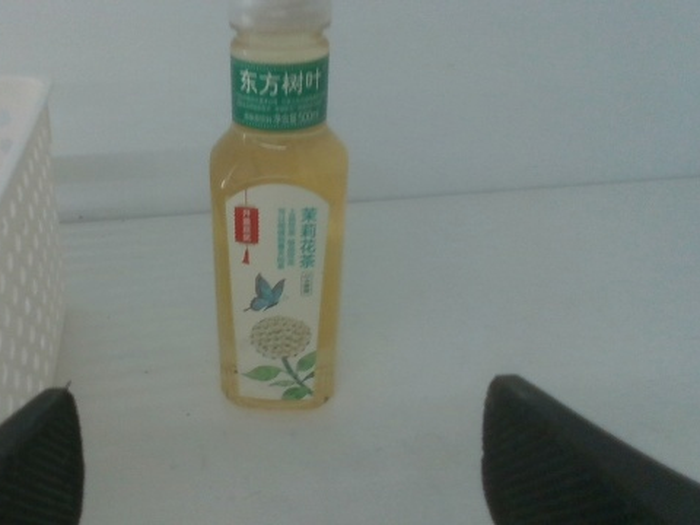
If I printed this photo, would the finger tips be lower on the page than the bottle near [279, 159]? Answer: Yes.
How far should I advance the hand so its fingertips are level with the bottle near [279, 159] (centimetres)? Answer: In the pointing direction, the distance still to close between the jaws and the bottle near [279, 159] is 15.4cm.
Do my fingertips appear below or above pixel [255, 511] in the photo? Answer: In the photo, the fingertips are above pixel [255, 511].
